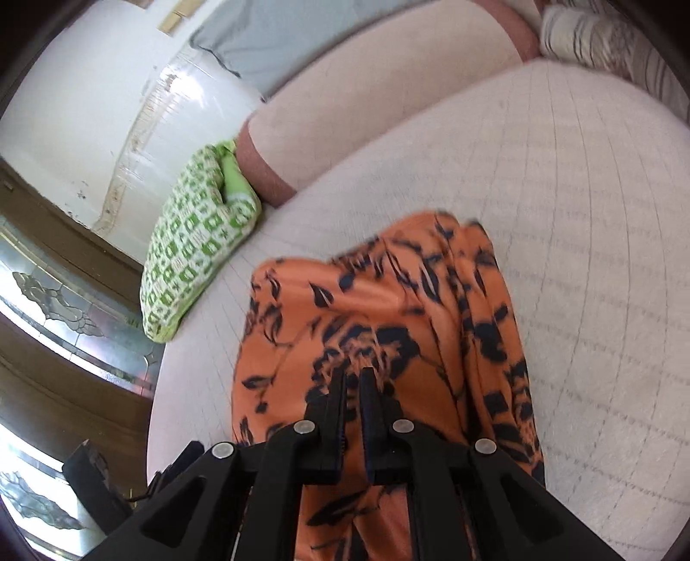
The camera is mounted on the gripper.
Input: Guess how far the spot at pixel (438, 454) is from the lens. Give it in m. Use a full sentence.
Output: From where the picture was taken, the spot at pixel (438, 454) is about 0.063m away.
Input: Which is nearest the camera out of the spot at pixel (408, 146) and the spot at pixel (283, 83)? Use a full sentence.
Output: The nearer to the camera, of the spot at pixel (408, 146) and the spot at pixel (283, 83), is the spot at pixel (408, 146).
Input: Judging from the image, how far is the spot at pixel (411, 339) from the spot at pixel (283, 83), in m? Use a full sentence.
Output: The spot at pixel (411, 339) and the spot at pixel (283, 83) are 0.686m apart.
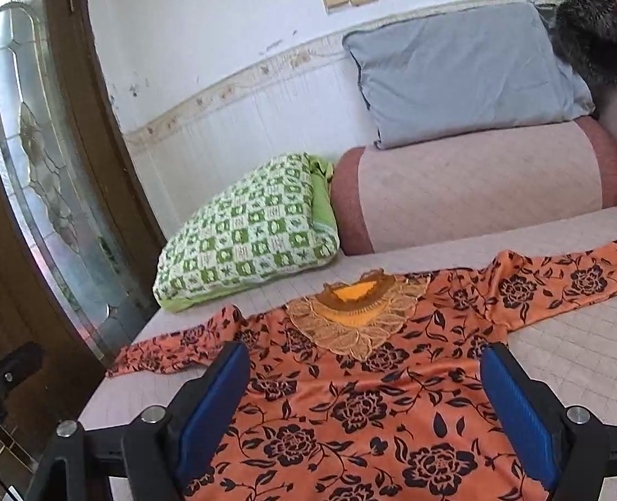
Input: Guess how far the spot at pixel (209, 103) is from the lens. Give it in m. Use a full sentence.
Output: From where the picture was taken, the spot at pixel (209, 103) is about 1.148m away.
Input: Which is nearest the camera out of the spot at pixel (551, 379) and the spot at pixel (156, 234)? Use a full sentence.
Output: The nearer to the camera, of the spot at pixel (551, 379) and the spot at pixel (156, 234), is the spot at pixel (551, 379).
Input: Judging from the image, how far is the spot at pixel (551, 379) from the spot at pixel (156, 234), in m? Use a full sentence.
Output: The spot at pixel (551, 379) and the spot at pixel (156, 234) are 1.447m apart.
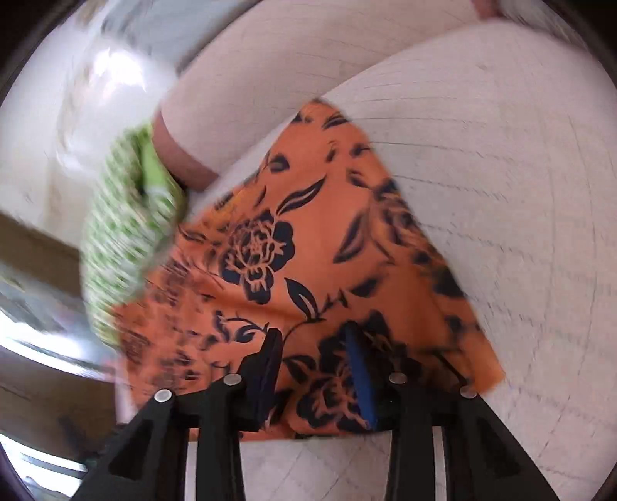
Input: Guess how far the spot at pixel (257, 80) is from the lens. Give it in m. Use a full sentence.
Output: From where the picture was taken, the spot at pixel (257, 80) is about 0.276m away.
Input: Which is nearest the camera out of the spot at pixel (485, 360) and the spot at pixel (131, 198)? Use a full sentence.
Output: The nearer to the camera, of the spot at pixel (485, 360) and the spot at pixel (131, 198), is the spot at pixel (485, 360).
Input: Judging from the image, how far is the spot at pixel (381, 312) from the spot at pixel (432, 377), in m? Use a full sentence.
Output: The spot at pixel (381, 312) and the spot at pixel (432, 377) are 0.044m apart.
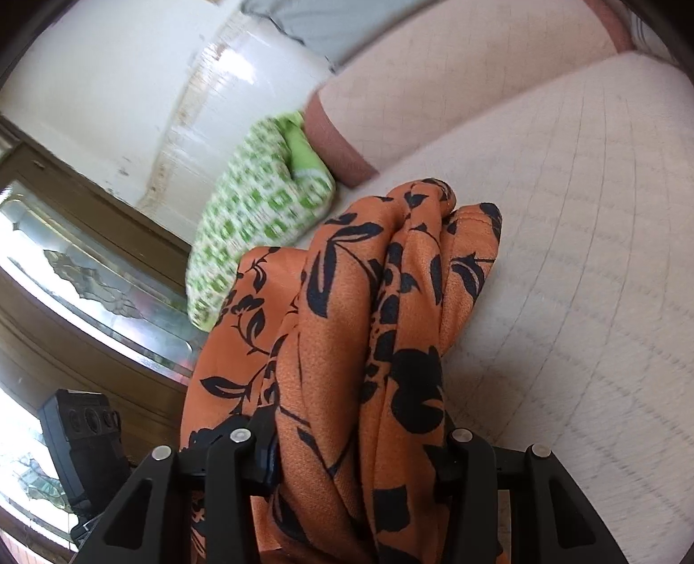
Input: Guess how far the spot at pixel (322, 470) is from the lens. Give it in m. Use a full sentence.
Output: From where the picture was taken, the spot at pixel (322, 470) is about 0.060m away.
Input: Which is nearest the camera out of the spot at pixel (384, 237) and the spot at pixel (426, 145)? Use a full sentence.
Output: The nearer to the camera, of the spot at pixel (384, 237) and the spot at pixel (426, 145), is the spot at pixel (384, 237).
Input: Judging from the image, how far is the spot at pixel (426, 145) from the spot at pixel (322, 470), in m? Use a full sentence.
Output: The spot at pixel (426, 145) and the spot at pixel (322, 470) are 0.526m apart.
